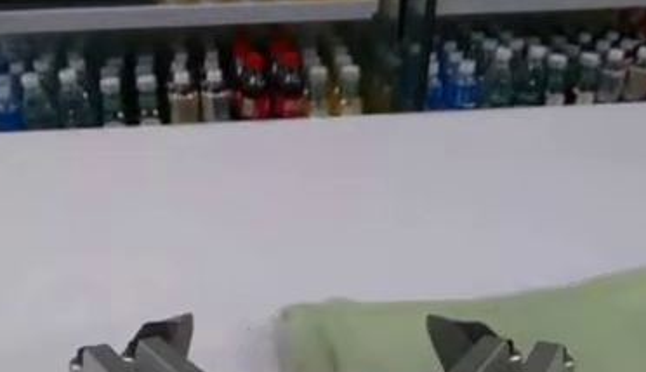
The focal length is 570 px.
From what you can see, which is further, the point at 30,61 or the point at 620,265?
the point at 30,61

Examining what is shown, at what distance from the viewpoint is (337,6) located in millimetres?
1149

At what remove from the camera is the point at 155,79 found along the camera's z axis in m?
1.17

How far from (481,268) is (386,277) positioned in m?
0.06

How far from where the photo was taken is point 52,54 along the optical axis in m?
1.23

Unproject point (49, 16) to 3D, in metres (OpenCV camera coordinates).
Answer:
(-0.514, -0.317, 1.034)

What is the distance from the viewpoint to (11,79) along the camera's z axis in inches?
44.87

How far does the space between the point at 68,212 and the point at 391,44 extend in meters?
0.91

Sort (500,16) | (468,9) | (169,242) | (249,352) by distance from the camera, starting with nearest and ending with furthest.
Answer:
(249,352)
(169,242)
(468,9)
(500,16)

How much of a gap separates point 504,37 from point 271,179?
1161 millimetres

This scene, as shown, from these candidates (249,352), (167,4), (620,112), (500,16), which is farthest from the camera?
(500,16)

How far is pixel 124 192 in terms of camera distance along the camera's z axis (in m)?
0.38

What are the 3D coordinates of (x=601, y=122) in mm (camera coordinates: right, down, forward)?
(236, -54, 507)

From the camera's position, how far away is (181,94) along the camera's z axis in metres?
1.17

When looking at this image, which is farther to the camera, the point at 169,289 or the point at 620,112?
the point at 620,112

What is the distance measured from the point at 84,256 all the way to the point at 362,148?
22.0 cm

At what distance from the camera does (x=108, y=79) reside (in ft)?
3.78

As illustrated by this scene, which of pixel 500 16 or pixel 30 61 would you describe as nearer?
pixel 30 61

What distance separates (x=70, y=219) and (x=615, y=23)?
61.13 inches

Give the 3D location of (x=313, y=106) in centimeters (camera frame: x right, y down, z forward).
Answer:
(-2.4, -17.3, 126.3)

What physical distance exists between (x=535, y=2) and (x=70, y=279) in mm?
1189

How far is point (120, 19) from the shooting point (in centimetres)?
106.6

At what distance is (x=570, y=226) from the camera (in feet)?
1.22
